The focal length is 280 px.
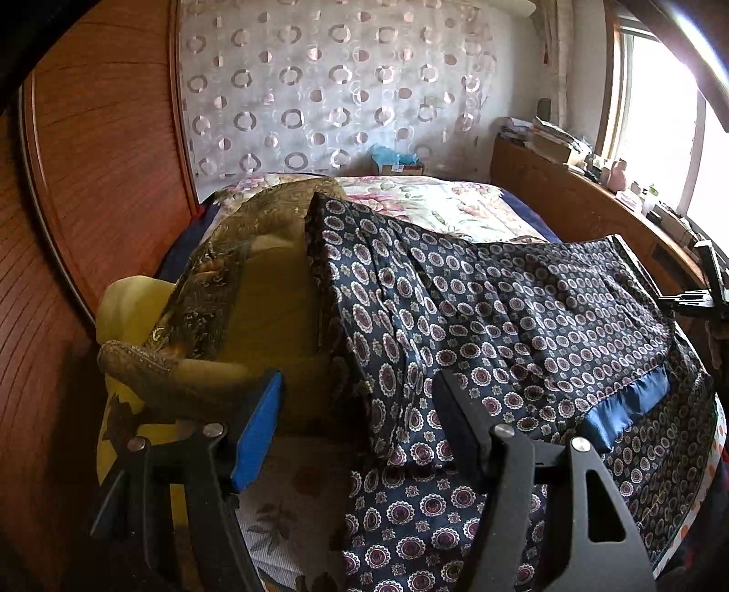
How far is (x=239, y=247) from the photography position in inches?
9.77

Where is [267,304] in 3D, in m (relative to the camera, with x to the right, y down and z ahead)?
(-0.057, -0.001, 0.177)

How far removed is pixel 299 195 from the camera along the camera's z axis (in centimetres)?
30.1

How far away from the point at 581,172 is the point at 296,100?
1.899 meters

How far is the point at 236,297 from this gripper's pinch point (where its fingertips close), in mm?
112

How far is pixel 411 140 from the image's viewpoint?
1772 millimetres

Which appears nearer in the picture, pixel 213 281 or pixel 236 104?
pixel 213 281

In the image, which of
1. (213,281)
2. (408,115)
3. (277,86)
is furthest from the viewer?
(408,115)

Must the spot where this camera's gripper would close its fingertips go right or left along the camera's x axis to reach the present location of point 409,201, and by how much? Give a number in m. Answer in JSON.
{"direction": "right", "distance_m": 0.224}

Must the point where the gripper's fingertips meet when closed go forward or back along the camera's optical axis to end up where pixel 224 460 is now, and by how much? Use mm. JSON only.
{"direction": "back", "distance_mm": 67}

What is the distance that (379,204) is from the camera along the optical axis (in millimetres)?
1076

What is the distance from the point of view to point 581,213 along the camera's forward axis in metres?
1.212

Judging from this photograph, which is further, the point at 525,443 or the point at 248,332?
the point at 248,332

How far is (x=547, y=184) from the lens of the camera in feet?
4.675

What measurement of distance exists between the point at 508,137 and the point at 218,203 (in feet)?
6.891

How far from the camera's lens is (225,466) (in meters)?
0.062

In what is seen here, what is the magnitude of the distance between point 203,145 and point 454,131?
181.5 cm

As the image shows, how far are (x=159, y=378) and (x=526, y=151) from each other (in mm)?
2248

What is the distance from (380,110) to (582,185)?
4.614 ft

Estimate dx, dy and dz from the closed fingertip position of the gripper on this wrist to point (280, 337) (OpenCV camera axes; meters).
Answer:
(-0.042, -0.017, 0.024)

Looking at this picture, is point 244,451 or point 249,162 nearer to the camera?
point 244,451

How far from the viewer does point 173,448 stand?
0.064m

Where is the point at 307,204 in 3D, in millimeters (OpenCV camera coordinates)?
(-51, -108, 285)

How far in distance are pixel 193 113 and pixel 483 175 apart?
7.422 ft

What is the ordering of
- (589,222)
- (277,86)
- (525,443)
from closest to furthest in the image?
(525,443), (589,222), (277,86)

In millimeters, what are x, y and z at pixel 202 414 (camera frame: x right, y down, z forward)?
(-76, 54, 119)

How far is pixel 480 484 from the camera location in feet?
0.199
